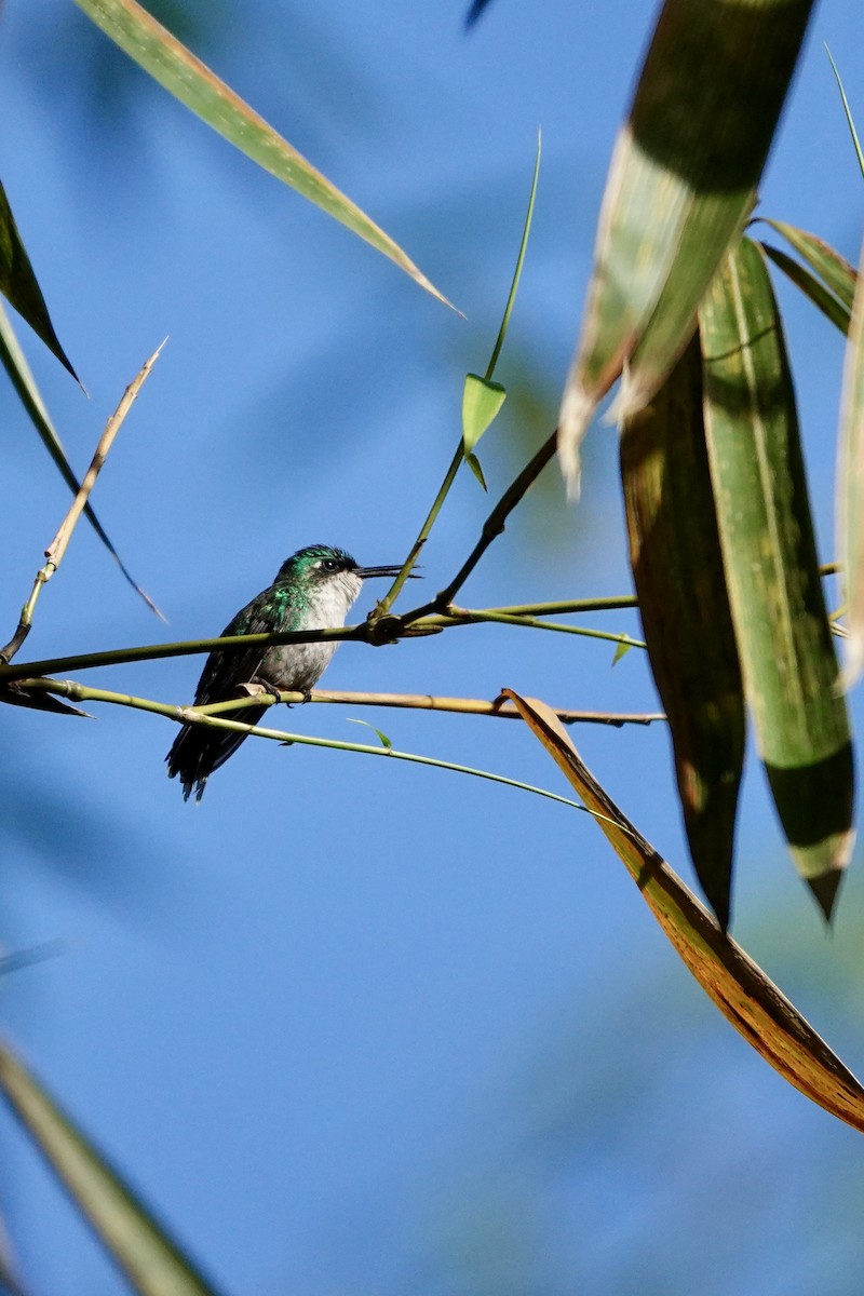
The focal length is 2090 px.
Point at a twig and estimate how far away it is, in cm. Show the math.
Pixel: (338, 699)
Edges: (22, 683), (660, 714)
Size in the image = √((660 − 22)² + (714 − 683)²) = 639 px
Real size ≈ 17.4 cm
Distance = focal length × real size / size in the image = 2090 × 17.4 / 639 = 56.9 cm
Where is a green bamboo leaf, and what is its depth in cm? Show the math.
Pixel: (778, 571)
Edges: (731, 255), (829, 914)
Size in the image = √((829 − 731)² + (914 − 255)²) = 666 px
Real size ≈ 16.1 cm
Distance = focal length × real size / size in the image = 2090 × 16.1 / 666 = 50.5 cm
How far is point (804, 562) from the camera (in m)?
0.506
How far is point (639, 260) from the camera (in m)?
0.475
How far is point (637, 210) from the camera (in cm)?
47.7
